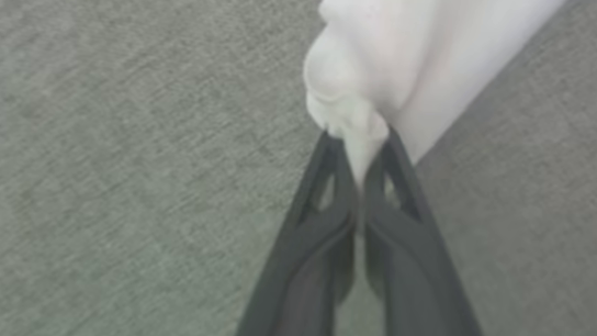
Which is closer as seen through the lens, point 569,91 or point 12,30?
point 569,91

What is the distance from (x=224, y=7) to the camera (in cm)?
11.4

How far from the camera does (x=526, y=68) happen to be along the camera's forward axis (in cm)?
10.5

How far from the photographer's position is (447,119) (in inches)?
4.25

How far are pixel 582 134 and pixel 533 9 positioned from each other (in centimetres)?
2.8

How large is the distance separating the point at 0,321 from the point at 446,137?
10.3cm

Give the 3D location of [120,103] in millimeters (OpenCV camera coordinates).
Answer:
(-38, -14, 120)

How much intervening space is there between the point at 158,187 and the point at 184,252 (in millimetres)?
15

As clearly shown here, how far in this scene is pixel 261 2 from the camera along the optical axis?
4.43 inches

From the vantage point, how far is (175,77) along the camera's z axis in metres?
0.117

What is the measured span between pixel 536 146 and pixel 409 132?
0.026m

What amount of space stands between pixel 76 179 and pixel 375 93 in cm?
6.7

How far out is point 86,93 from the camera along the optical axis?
0.121 metres

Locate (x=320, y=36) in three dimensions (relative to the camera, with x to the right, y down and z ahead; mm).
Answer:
(4, -27, 108)

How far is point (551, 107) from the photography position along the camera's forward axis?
0.342 ft

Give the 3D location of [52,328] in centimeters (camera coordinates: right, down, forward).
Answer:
(-5.2, 3.4, 12.7)

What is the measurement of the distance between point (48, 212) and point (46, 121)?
19 millimetres

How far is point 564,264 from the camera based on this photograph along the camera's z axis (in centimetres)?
10.7

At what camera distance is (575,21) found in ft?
0.333
